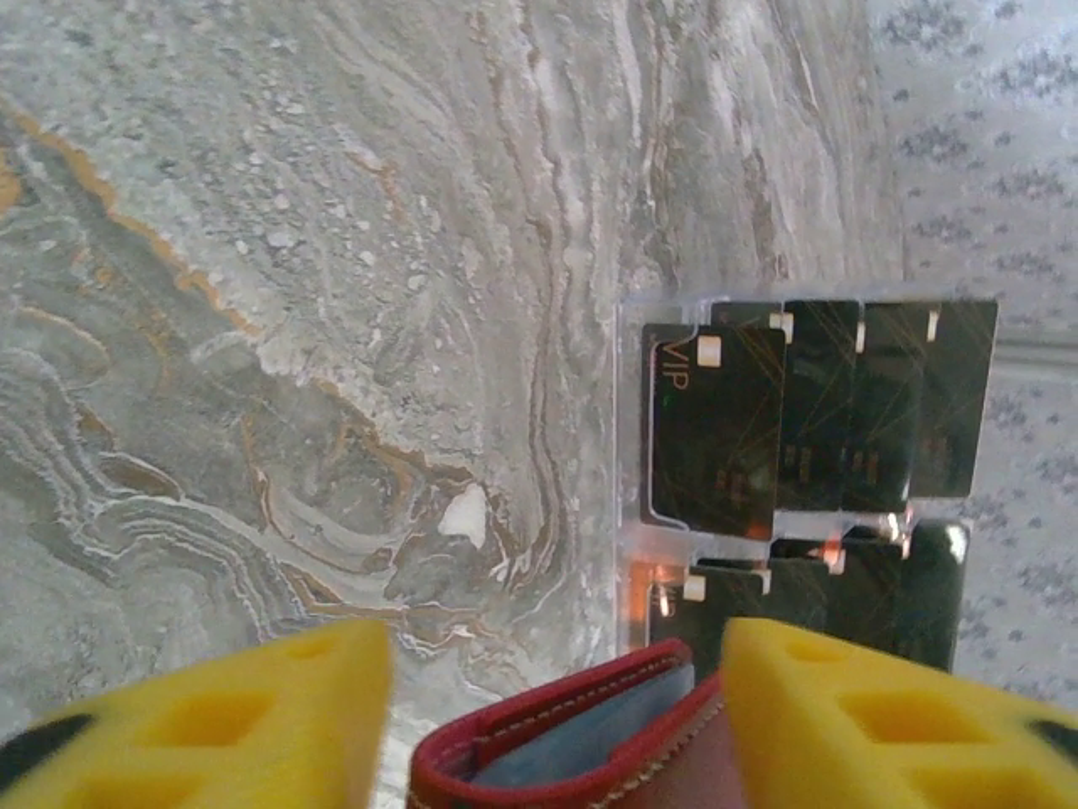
Q: How wide is the black credit card at (713,378), for grasping purposes? (in mm) No need to be exact.
A: 50
Q: How long is it, the black credit card at (713,378)? (in mm) No need to be exact.
A: 83
Q: Work out how far the black credit card at (713,378) is from the camera's viewpoint. (in mm) No need to be exact.
A: 254
Q: Quick check: how far is the black credit card at (713,378) from the dark credit card at (888,375)? (in mm) No need to be exact.
A: 71
Q: From the image, estimate how long the dark credit card at (888,375) really is. (in mm) No need to be exact.
A: 86
